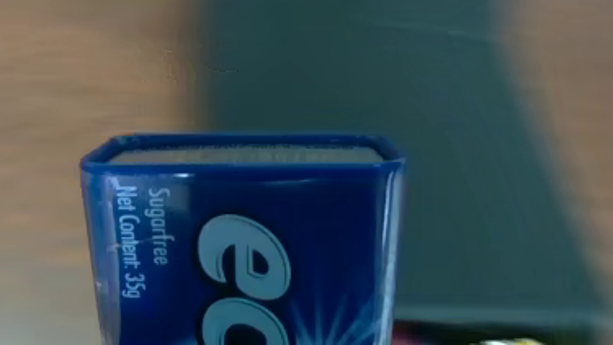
Of the point at (x=445, y=103) and the point at (x=172, y=154), which one is farther from the camera? Return JSON.
=> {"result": "point at (x=445, y=103)"}
Quick one: the point at (x=353, y=322) or the point at (x=386, y=103), which is farther out from the camera? Return JSON.
=> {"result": "point at (x=386, y=103)"}
Seen from the camera, which is farther off, the point at (x=100, y=61) or the point at (x=172, y=291)? Return JSON.
=> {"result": "point at (x=100, y=61)"}
Depth of the point at (x=587, y=154) from the viewer? [cm] A rough figure will do. Return JSON.
=> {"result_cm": 38}
The point at (x=100, y=61) is how far from the point at (x=172, y=291)? [cm] A rough figure will do. Return JSON.
=> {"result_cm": 25}
how far the point at (x=386, y=103) from the point at (x=172, y=154)
[cm] A rough figure will do. Return JSON.
=> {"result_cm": 24}
